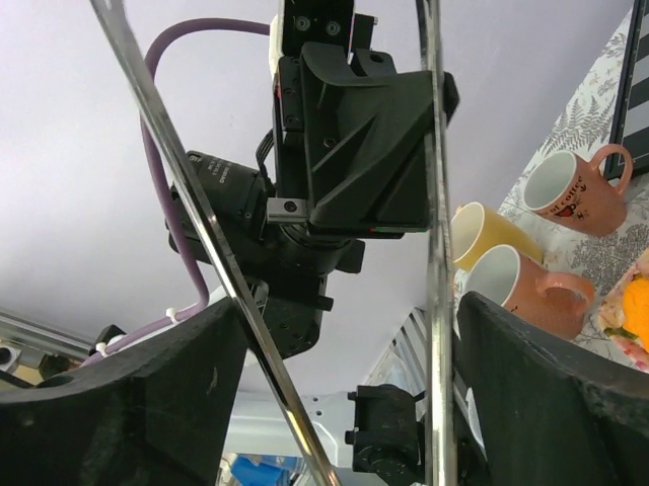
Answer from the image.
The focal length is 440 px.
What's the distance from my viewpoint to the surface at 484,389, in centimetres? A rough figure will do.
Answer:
12 centimetres
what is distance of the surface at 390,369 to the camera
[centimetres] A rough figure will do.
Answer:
75 centimetres
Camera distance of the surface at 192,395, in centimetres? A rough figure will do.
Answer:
10 centimetres
